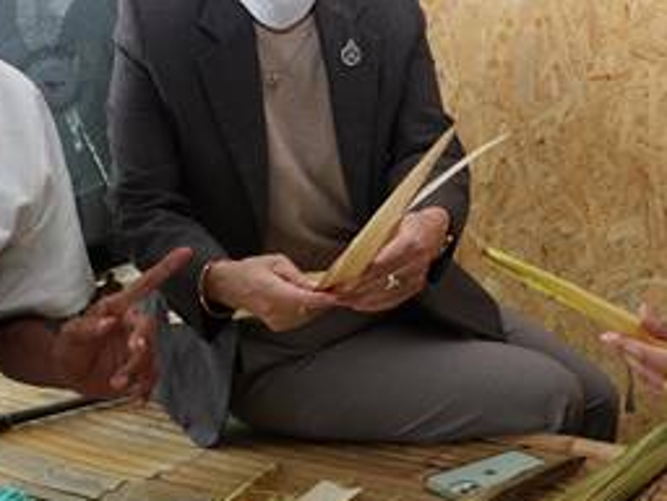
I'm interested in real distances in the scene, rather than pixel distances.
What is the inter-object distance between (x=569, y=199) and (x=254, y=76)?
0.74 metres

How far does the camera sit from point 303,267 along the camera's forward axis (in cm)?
204

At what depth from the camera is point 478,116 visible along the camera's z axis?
7.82 feet

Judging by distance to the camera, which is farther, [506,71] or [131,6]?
[506,71]

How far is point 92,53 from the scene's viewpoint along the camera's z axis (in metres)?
2.37

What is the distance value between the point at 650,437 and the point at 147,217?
0.88 meters

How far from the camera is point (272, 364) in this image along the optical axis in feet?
6.79

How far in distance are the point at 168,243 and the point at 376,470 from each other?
501 mm

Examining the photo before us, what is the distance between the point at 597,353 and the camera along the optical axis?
2.36 meters

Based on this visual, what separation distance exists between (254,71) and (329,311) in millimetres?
444

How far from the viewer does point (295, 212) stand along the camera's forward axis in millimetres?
2024

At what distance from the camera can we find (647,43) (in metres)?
2.22

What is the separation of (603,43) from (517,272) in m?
0.83

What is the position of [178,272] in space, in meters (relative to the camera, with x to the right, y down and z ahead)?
(-0.25, 0.03, 1.93)

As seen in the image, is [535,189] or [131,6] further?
[535,189]

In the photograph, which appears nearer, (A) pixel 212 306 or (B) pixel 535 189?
(A) pixel 212 306

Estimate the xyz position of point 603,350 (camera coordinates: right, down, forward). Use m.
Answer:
(0.53, 0.20, 2.35)

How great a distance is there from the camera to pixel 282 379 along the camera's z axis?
2.07 m

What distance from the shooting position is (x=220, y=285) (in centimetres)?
189

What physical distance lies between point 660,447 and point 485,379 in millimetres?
321

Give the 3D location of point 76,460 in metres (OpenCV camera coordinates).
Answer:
(-0.44, 0.36, 2.04)
